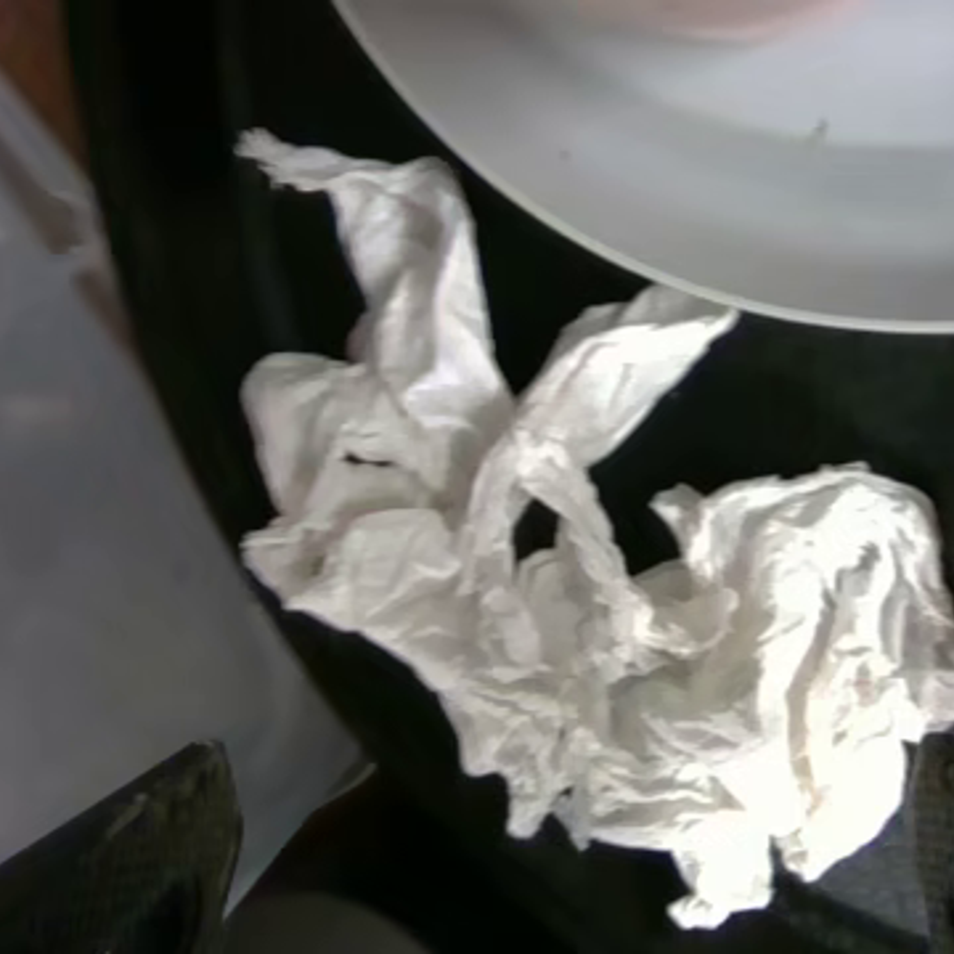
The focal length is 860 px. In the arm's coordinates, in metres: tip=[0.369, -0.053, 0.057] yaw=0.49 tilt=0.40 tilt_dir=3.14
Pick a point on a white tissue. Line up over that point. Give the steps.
White tissue: pixel (692, 700)
Going straight down, the gripper lands at: (658, 650)
Error right in the image ≈ 0.006 m
Error up in the image ≈ -0.009 m
Image right, in the arm's axes = (cos(yaw), sin(yaw)) = (cos(0.49), sin(0.49)) = (0.882, 0.471)
Image up, in the arm's axes = (-sin(yaw), cos(yaw)) = (-0.471, 0.882)
Move = error right × image right + error up × image up = 0.006 × (0.882, 0.471) + (-0.009) × (-0.471, 0.882) = (0.010, -0.005) m
Target = tip + move = (0.369, -0.053) + (0.010, -0.005) = (0.379, -0.058) m
Distance to move = √(0.010² + (-0.005)²) = 0.011 m
Already lined up (within 0.02 m)? 0.011 < 0.02, so yes
